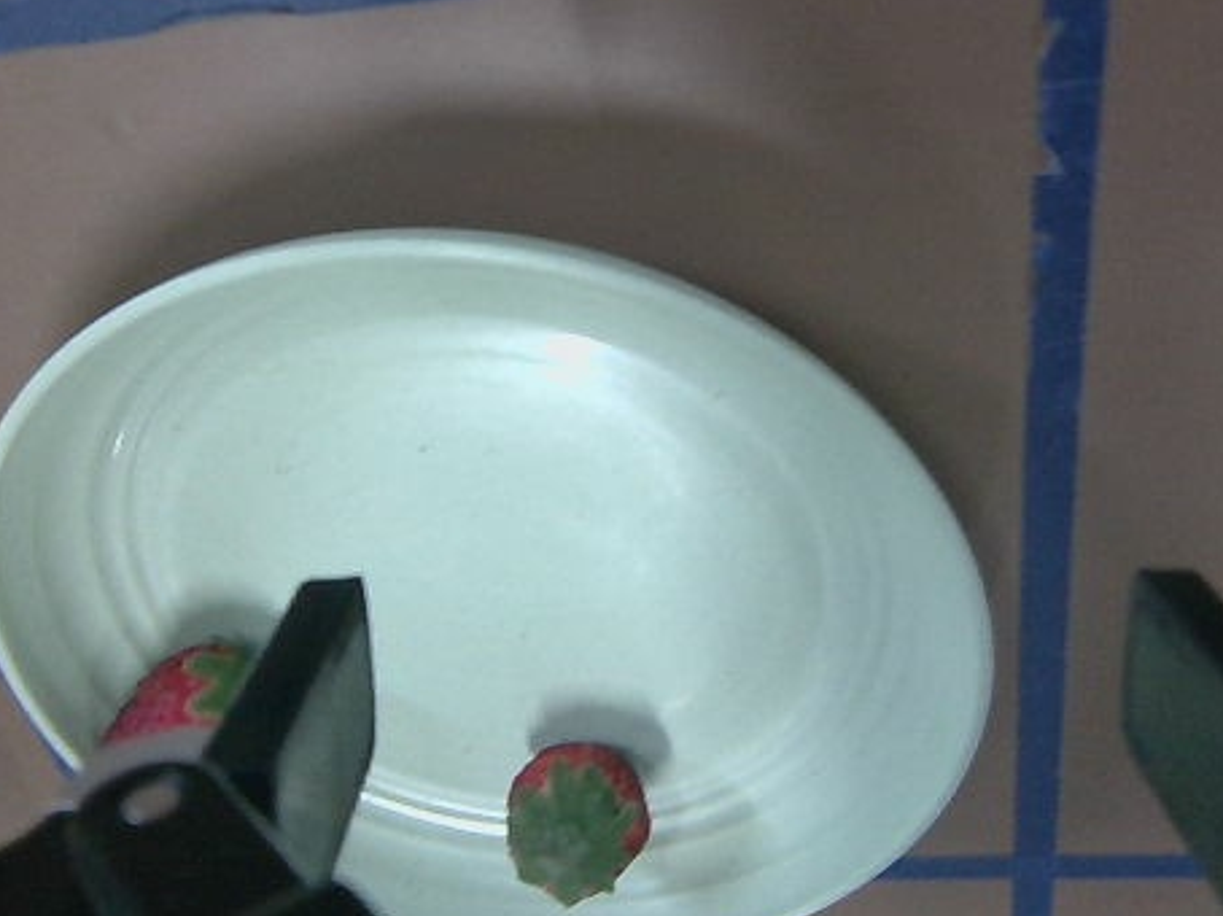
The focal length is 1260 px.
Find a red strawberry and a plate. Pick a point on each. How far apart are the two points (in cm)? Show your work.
Red strawberry: at (575, 801), depth ≈ 26.8 cm
Plate: at (629, 529), depth ≈ 24.4 cm
Offset in the image plane ≈ 6.4 cm
Depth offset = 26.8 − 24.4 = 2.4 cm
Total distance = √(offset in the image plane² + depth offset²) = √(6.4² + 2.4²) = 6.8 cm
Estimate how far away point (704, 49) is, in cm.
19.6
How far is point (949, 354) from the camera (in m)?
0.223
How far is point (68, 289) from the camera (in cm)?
23.3
